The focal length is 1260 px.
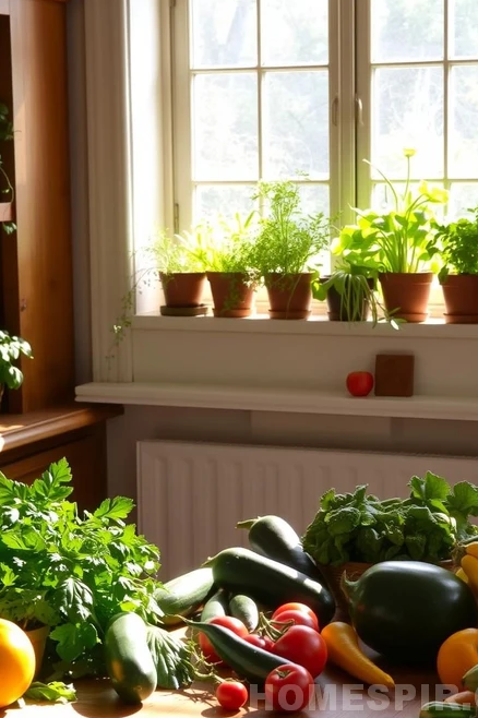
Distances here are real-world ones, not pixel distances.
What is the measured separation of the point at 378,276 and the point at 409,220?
19cm

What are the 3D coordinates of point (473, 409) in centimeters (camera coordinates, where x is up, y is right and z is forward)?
(-15, 67, 360)

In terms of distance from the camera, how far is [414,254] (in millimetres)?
3821

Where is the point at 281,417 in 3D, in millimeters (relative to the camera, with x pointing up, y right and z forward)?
(-184, 133, 3972)

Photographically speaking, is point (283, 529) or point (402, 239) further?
point (402, 239)

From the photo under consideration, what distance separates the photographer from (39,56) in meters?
3.91

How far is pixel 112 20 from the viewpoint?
3973 millimetres

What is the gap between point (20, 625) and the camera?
174 cm

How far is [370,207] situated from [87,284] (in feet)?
3.15

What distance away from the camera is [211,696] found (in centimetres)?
173

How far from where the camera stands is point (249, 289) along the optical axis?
3983mm

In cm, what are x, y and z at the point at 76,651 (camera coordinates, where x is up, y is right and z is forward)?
(-40, -22, 173)

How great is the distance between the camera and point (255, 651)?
5.72 ft

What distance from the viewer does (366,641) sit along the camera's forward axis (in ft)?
5.99

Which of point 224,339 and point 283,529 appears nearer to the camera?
point 283,529

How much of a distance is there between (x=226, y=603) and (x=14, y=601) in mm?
398

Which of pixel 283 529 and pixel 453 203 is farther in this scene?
pixel 453 203

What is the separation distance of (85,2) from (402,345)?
148 centimetres

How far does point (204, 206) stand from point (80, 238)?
433 millimetres

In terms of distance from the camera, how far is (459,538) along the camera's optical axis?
2.01m

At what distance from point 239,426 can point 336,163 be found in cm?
90
